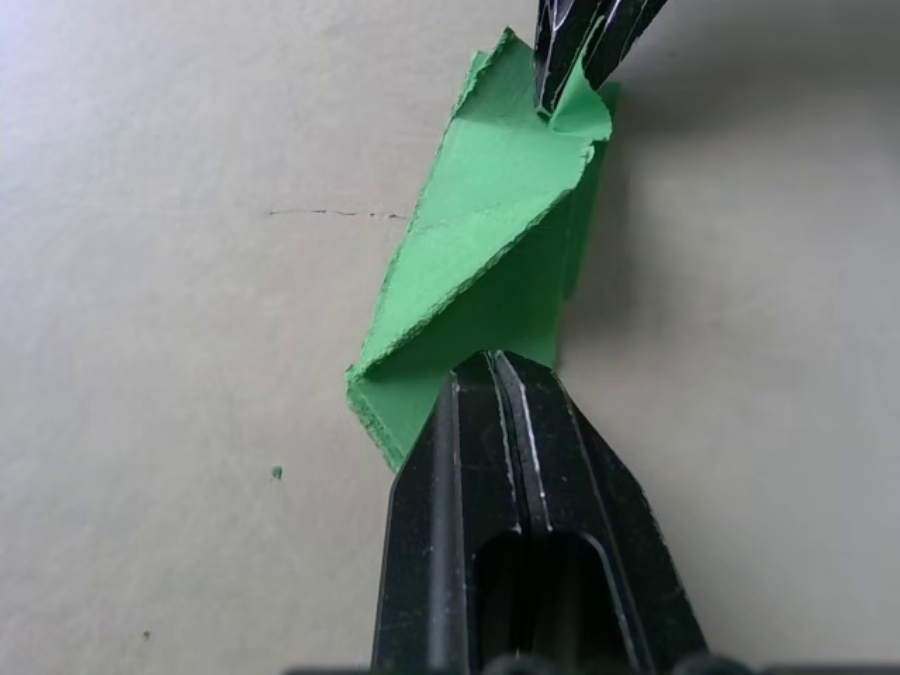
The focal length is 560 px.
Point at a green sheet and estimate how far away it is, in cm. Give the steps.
Position in the image: (483, 270)
Endpoints: (406, 232), (569, 294)
Apparent size = √((569 − 406)² + (294 − 232)²) = 174 px
Physical size ≈ 3.9 cm
Distance = focal length × physical size / apparent size = 560 × 3.9 / 174 = 12.6 cm
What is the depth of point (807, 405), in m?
0.108
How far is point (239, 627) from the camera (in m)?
0.087
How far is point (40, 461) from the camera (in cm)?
10.0
